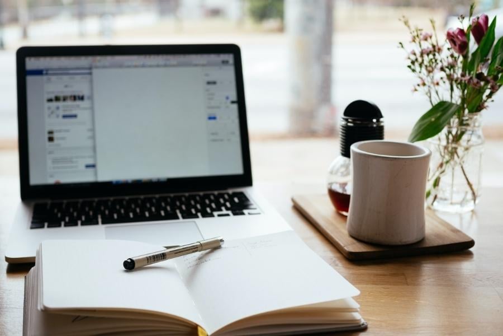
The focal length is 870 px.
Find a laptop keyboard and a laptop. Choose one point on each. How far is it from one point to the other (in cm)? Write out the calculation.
Laptop keyboard: pixel (141, 210), depth ~ 107.3 cm
Laptop: pixel (134, 147), depth ~ 113.8 cm
Difference across the image ~ 8.1 cm
Depth difference = 113.8 - 107.3 = 6.5 cm
Total distance = sqrt(difference across the image**2 + depth difference**2) = sqrt(8.1**2 + 6.5**2) = 10.4 cm
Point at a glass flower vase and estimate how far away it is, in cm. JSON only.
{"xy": [456, 166], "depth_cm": 109.3}
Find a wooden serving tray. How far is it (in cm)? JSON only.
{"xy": [369, 251], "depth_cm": 95.5}
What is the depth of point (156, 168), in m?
1.138
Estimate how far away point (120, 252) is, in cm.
87.4
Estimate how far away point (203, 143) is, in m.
1.154
